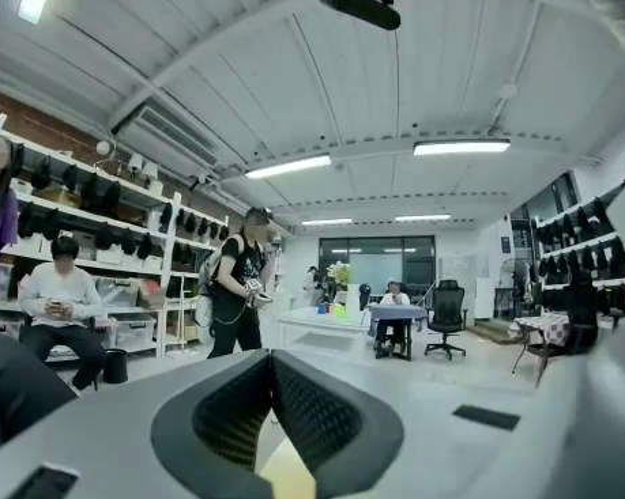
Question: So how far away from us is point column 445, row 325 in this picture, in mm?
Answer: 2942 mm.

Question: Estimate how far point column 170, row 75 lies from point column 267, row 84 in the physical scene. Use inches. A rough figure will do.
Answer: 37 in.

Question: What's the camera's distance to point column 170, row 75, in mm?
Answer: 1202 mm.

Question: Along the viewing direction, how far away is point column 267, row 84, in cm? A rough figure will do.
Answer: 171 cm.

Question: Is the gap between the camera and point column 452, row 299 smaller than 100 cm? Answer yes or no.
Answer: No.

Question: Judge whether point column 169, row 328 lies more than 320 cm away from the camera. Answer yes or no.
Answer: No.

